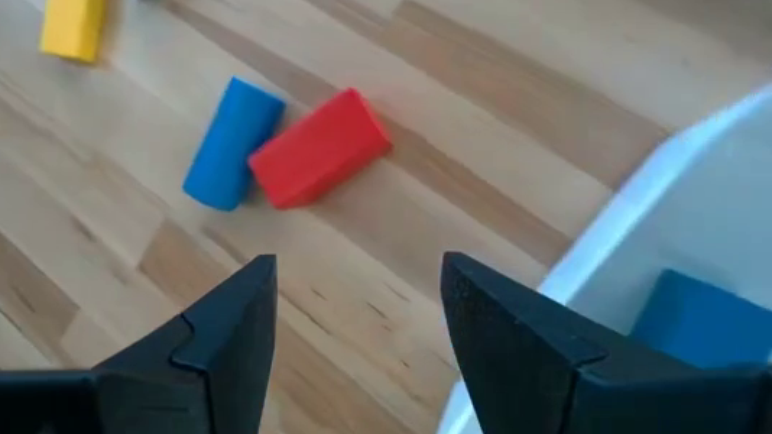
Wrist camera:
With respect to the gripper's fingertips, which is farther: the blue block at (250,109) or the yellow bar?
the yellow bar
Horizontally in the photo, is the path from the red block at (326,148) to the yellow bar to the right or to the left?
left
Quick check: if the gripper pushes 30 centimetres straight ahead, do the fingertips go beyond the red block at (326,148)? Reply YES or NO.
YES
